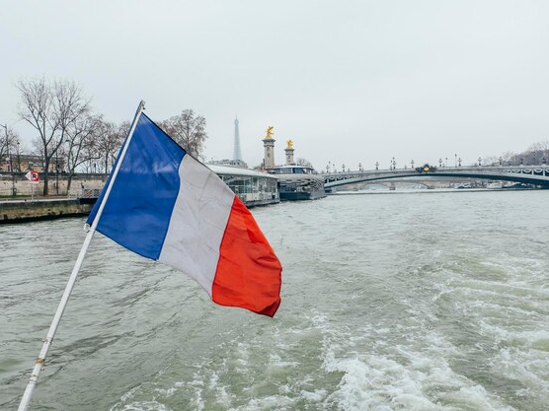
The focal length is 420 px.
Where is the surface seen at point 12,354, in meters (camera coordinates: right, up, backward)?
(-3.57, -2.03, -5.60)

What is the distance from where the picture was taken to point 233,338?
609 cm

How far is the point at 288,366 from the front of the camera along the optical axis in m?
5.12

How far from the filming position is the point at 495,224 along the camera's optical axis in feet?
73.4

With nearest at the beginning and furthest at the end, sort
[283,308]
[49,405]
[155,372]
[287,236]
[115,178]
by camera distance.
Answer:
[115,178] → [49,405] → [155,372] → [283,308] → [287,236]

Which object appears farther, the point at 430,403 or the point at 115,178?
the point at 430,403

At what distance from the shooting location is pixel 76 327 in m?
6.59

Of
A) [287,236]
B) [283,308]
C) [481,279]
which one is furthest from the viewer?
[287,236]

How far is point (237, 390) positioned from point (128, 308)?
12.7ft

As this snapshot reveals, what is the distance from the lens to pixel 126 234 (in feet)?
10.4

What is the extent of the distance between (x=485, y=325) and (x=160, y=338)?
493 centimetres

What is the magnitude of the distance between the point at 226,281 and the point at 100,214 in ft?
3.57

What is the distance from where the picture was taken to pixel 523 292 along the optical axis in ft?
27.6

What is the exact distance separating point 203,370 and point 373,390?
6.54 ft

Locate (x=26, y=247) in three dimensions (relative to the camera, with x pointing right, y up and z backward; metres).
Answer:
(-9.18, -1.57, -15.23)

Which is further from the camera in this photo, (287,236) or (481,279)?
(287,236)

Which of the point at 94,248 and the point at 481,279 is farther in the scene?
the point at 94,248

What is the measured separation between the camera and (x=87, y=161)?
5660cm

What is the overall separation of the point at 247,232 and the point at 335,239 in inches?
557

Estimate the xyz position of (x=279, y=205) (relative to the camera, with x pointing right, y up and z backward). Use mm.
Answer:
(658, -7, -51879)

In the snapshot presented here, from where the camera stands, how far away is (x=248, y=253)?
3374 millimetres

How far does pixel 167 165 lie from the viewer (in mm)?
3264

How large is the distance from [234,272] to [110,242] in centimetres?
1471
